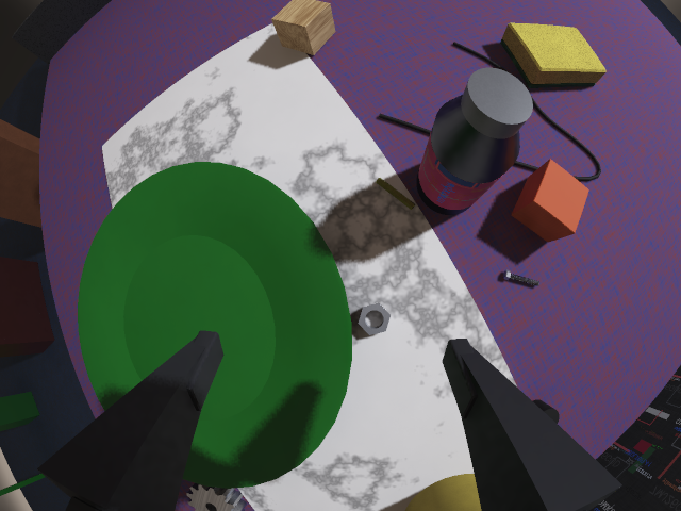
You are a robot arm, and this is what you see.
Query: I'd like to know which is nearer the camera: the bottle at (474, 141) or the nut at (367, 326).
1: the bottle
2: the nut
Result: 1: the bottle
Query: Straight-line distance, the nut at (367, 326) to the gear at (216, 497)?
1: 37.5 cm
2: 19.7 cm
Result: 2: 19.7 cm
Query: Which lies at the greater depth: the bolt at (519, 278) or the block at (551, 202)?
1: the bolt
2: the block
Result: 1: the bolt
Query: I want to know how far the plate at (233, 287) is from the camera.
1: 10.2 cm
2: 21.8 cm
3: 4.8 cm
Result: 2: 21.8 cm
